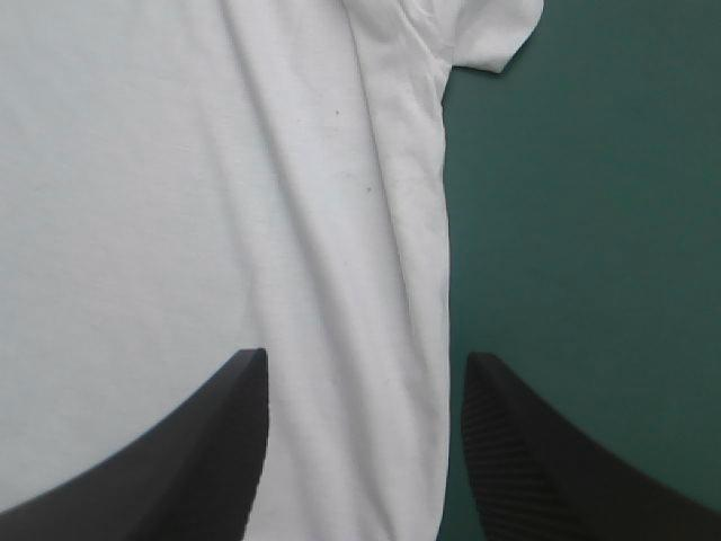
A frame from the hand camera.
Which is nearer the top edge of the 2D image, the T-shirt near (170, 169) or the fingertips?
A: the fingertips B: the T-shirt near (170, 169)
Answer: B: the T-shirt near (170, 169)
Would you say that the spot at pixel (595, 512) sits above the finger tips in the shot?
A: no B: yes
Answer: A: no
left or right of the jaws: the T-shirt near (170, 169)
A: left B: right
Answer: A: left
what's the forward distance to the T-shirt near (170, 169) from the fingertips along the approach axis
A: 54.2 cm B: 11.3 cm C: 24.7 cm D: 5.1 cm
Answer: C: 24.7 cm
